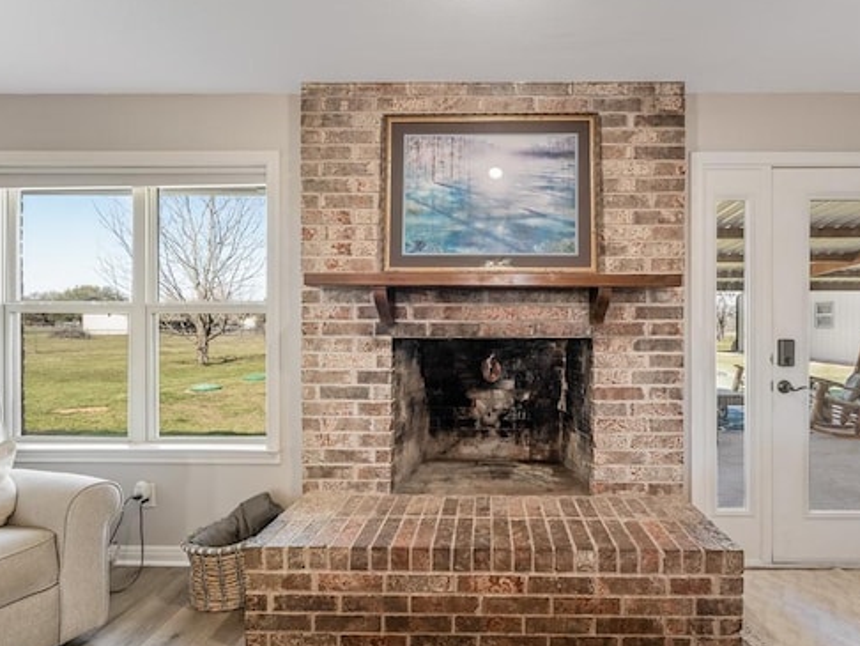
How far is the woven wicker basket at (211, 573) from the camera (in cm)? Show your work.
Endpoints: (214, 547), (214, 612)
Actual size ≈ 26.2 cm
Apparent size = 612 - 547 = 65 px
Focal length ≈ 550 px
Depth = focal length × actual size / apparent size = 550 × 26.2 / 65 = 221.7 cm
